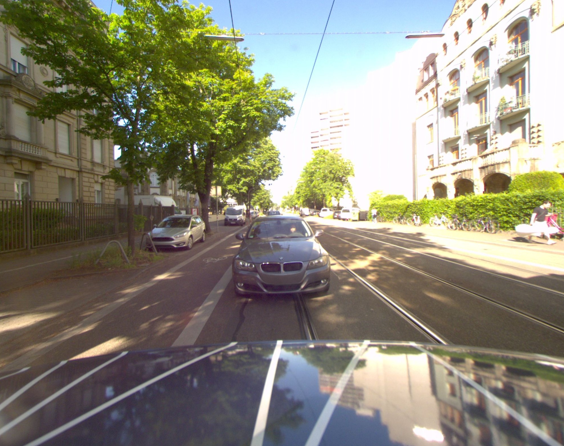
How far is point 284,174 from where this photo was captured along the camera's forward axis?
4172 cm

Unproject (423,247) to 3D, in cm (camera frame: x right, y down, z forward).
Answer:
(590, 99, 1078)

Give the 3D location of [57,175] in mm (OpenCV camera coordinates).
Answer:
(-15085, -3243, 17170)

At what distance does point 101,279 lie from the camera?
263 inches

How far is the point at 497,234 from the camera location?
13178mm

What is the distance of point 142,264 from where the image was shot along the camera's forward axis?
8.01m

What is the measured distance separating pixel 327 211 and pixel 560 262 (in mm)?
41321

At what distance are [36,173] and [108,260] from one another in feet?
43.3

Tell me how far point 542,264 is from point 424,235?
26.0 ft

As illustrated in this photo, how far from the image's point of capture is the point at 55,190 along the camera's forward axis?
16995 millimetres

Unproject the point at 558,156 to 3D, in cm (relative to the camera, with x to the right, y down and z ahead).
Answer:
(1694, -411, 1568)

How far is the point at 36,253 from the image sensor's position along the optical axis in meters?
9.26

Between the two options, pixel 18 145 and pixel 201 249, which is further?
pixel 18 145

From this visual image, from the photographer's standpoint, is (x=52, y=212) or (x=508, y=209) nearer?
(x=52, y=212)

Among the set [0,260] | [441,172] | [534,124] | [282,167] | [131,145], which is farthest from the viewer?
[282,167]

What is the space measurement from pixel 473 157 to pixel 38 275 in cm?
2623

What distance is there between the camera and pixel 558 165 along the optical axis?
15725 mm

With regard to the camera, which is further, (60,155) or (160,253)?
(60,155)

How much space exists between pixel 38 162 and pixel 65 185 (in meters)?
3.98

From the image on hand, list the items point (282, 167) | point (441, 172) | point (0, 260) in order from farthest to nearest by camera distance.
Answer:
point (282, 167) > point (441, 172) > point (0, 260)

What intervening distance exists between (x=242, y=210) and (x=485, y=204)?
74.3 ft

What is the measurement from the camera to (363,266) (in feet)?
24.4

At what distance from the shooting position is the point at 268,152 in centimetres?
4077
